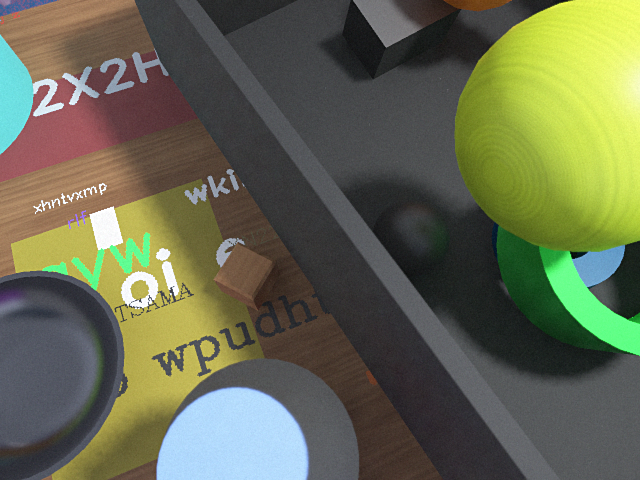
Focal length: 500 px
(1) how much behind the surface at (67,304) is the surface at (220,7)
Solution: 58 millimetres
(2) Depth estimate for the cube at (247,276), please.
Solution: 253 millimetres
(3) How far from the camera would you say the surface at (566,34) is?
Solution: 143 millimetres
